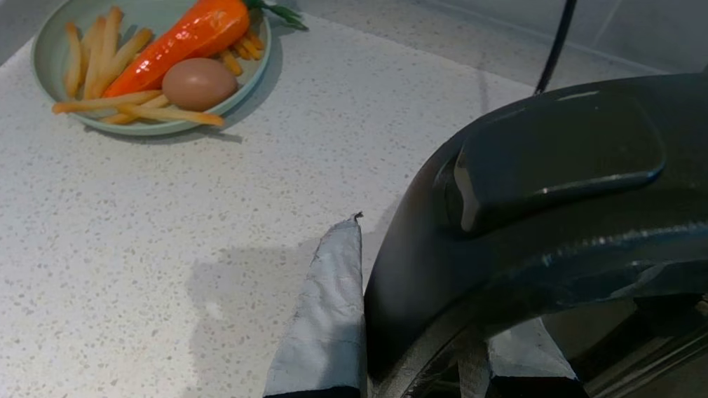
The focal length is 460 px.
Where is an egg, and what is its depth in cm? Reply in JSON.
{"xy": [198, 81], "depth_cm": 36.8}
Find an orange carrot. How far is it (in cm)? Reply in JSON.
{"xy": [211, 26], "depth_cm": 39.0}
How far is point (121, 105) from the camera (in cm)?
36.9
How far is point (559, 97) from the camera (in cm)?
9.2
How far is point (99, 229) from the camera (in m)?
0.345
